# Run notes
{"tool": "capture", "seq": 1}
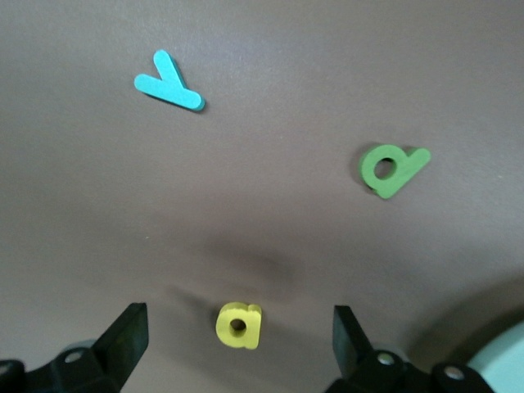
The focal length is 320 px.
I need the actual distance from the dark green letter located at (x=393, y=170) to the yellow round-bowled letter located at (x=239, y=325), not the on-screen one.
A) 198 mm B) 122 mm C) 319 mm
B
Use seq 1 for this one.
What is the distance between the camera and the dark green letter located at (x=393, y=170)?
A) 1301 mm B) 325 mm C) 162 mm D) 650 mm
C
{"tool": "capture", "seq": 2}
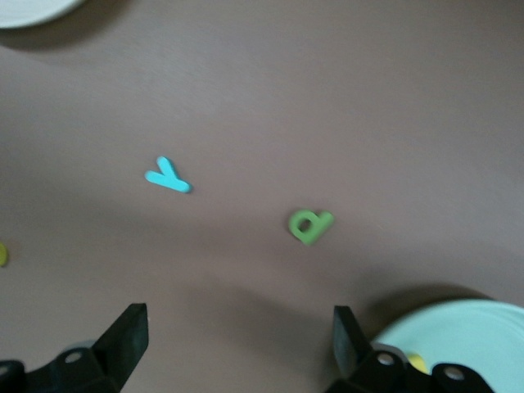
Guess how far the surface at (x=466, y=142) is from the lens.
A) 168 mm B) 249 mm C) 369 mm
B
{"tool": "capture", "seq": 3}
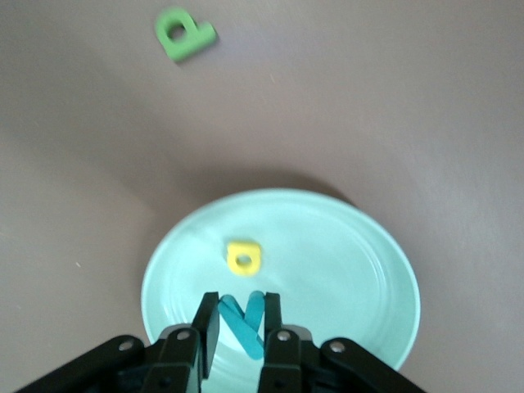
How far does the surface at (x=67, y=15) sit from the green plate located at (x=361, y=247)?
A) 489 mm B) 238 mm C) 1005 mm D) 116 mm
B
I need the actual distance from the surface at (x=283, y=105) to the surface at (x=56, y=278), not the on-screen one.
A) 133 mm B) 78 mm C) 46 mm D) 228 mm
D
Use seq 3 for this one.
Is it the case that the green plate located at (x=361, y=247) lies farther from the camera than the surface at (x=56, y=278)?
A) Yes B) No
B
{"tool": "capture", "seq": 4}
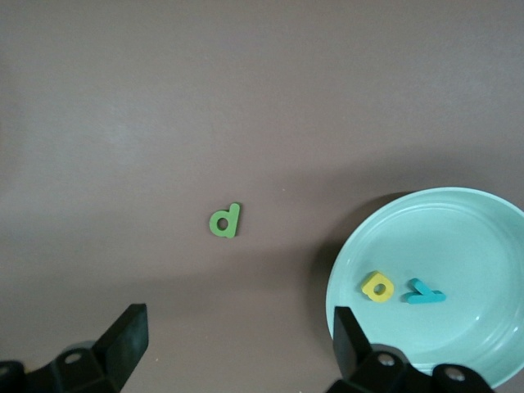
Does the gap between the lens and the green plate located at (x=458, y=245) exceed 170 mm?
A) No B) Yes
B
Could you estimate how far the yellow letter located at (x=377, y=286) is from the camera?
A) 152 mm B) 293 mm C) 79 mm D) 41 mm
B
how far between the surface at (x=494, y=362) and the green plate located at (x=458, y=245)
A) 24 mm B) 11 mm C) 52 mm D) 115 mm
D
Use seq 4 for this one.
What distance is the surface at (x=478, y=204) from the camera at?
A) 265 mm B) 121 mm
A
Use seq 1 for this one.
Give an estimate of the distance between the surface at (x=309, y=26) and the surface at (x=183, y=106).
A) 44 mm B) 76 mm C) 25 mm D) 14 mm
B
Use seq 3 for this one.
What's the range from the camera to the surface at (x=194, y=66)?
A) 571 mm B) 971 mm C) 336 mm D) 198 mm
D
